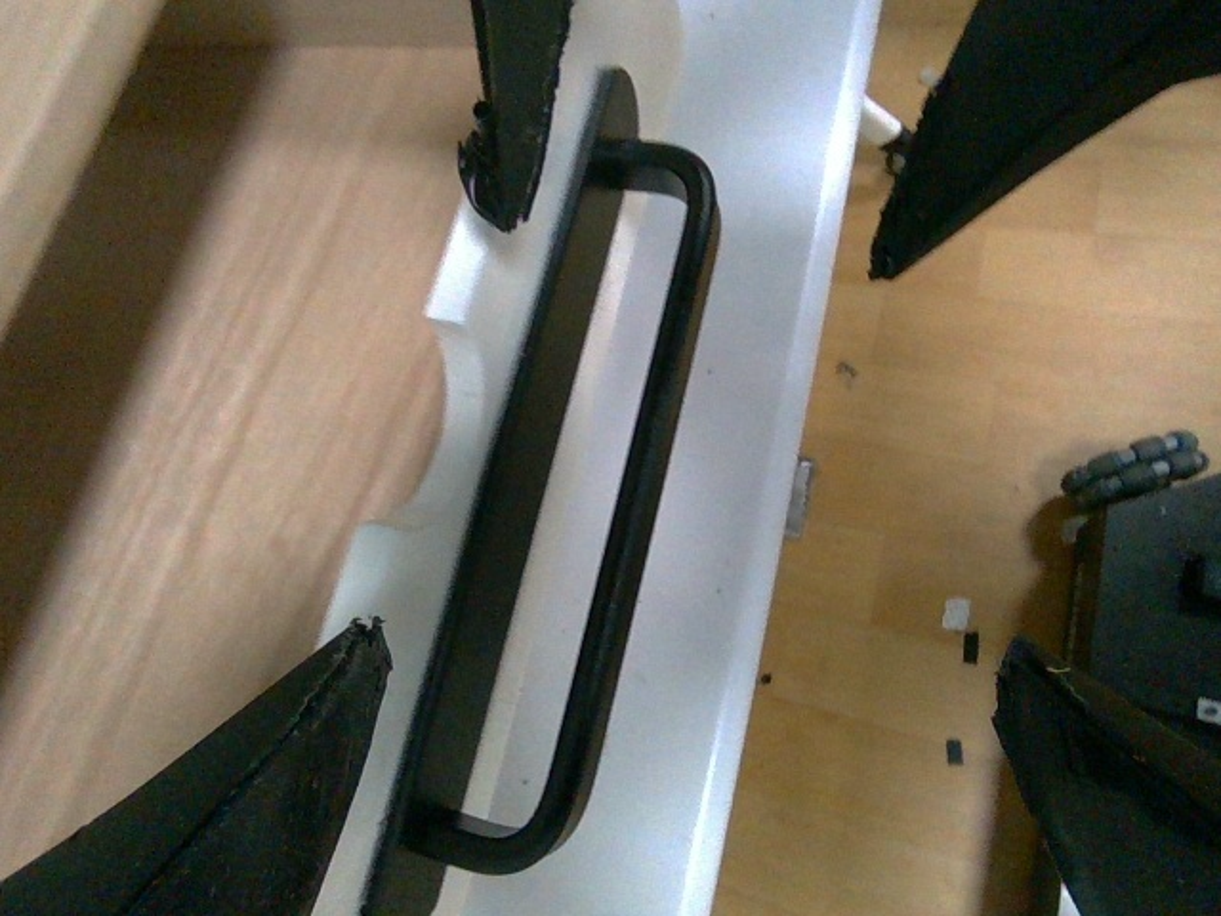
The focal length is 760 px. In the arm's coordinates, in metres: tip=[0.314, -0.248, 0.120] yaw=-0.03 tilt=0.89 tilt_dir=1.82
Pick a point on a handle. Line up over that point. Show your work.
Handle: at (630, 478)
Spot straight below the gripper: (839, 714)
Offset right in the image ~ -0.019 m
Offset up in the image ~ 0.035 m
Image right, in the arm's axes = (cos(yaw), sin(yaw)) = (cos(-0.03), sin(-0.03)) = (1.000, -0.030)
Image up, in the arm's axes = (-sin(yaw), cos(yaw)) = (0.030, 1.000)
Move = offset right * image right + offset up * image up = -0.019 * (1.000, -0.030) + 0.035 * (0.030, 1.000) = (-0.018, 0.036) m
Target = tip + move = (0.314, -0.248) + (-0.018, 0.036) = (0.296, -0.212) m
Length of the move = sqrt((-0.018)**2 + 0.036**2) = 0.040 m
Lined up before moving (within 0.02 m)? 0.040 >= 0.02, so no
